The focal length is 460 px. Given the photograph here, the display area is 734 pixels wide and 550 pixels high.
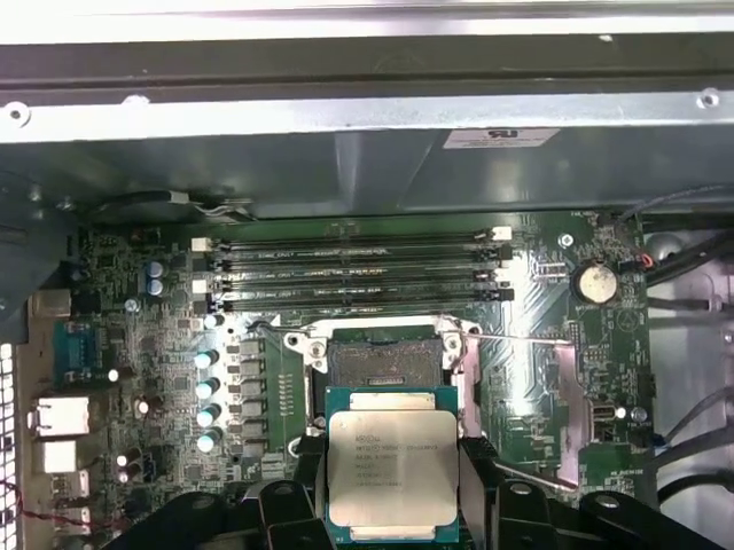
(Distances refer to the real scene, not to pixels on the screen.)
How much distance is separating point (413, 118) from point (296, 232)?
15.4 centimetres

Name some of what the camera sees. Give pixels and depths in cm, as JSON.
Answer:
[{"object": "cpu", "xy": [393, 465], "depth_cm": 14.5}, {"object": "open socket", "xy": [383, 364], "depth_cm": 23.5}]

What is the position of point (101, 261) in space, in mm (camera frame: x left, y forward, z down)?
(138, 235, -10)

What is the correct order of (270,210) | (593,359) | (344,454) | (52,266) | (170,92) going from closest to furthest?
1. (170,92)
2. (344,454)
3. (52,266)
4. (270,210)
5. (593,359)

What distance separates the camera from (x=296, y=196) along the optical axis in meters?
0.20

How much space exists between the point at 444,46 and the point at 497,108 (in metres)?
0.02

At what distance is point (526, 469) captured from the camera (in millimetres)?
240

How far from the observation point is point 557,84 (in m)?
0.09

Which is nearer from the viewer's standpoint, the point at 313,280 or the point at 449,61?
the point at 449,61

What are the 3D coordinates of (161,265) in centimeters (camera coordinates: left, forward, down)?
(10.4, 22.9, -0.8)

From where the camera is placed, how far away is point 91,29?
8.9 cm

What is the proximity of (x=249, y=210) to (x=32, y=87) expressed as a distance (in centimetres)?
13.4

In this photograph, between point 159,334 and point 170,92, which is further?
point 159,334

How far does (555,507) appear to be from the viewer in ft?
0.34

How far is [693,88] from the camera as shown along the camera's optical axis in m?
0.09

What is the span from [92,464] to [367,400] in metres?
0.16

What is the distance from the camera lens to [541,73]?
0.300 ft

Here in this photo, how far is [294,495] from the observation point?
104mm
